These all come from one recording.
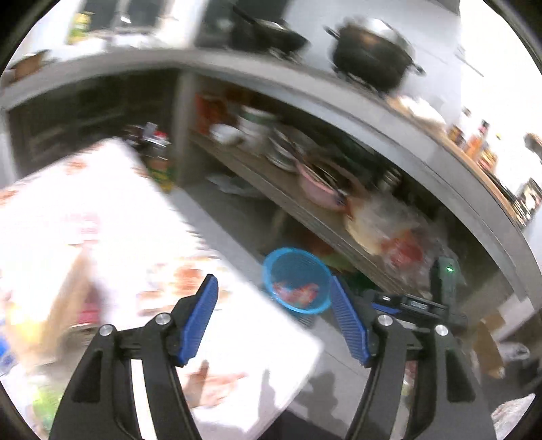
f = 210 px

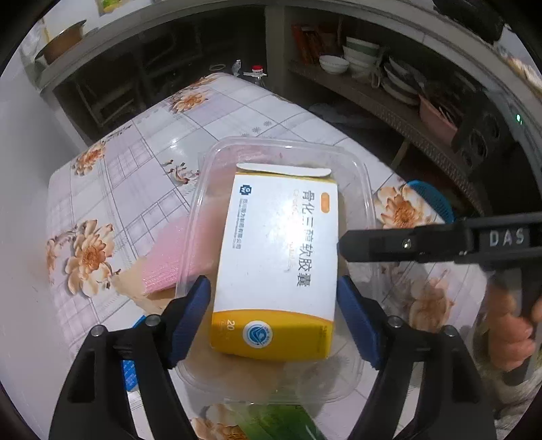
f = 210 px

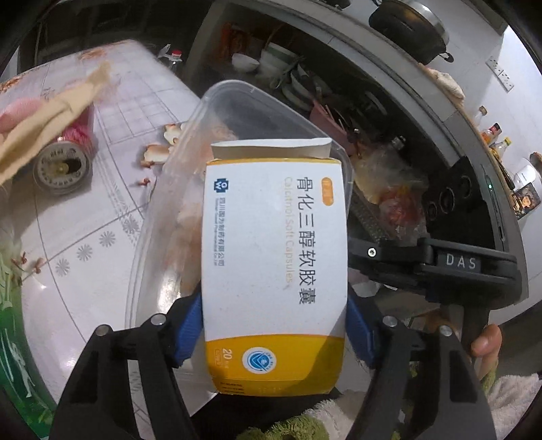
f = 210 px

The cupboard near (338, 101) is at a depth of 70 centimeters.
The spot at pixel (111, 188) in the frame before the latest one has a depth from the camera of 28 centimeters.
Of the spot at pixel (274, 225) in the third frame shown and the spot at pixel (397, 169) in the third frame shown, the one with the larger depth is the spot at pixel (397, 169) in the third frame shown.
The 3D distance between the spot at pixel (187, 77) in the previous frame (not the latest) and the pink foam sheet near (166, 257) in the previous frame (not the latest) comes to 126 centimeters.
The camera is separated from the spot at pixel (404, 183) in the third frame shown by 55 centimeters.
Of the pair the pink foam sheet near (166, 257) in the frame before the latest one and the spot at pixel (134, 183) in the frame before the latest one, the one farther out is the spot at pixel (134, 183) in the frame before the latest one.
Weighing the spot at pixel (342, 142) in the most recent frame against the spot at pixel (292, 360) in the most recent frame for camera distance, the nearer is the spot at pixel (292, 360) in the most recent frame.
